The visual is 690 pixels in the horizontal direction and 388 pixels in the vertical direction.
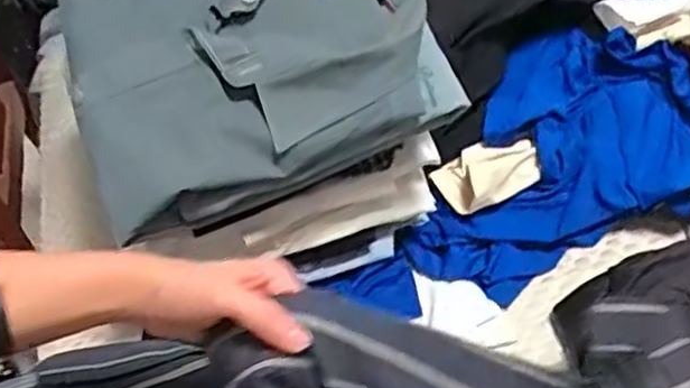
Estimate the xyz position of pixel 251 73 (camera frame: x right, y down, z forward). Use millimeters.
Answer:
(-70, -89, 543)

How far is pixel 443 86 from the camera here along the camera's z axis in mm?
546

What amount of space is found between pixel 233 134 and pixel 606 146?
0.36 meters

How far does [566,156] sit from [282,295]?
0.36m

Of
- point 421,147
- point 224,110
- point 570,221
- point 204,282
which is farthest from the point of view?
point 570,221

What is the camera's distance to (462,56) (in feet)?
2.41

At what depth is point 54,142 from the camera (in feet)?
2.88

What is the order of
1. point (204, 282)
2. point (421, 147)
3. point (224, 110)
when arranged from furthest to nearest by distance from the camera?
1. point (421, 147)
2. point (224, 110)
3. point (204, 282)

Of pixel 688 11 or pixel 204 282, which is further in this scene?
pixel 688 11

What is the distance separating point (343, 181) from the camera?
60.6cm

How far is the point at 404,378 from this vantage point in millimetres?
465

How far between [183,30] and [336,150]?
0.512 ft

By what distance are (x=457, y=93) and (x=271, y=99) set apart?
0.452 feet

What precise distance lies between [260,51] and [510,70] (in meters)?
0.31

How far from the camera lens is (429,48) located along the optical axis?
546mm

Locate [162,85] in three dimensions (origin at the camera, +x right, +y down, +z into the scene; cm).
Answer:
(-14.0, -8.2, 55.9)

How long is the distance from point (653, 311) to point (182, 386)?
365mm

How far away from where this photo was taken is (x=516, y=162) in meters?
0.68

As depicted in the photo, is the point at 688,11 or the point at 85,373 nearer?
the point at 85,373

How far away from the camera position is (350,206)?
623 mm

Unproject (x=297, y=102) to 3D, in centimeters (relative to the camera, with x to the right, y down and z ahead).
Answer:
(-3.6, -6.7, 53.8)

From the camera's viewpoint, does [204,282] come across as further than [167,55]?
No

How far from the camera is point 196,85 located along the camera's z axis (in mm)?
561
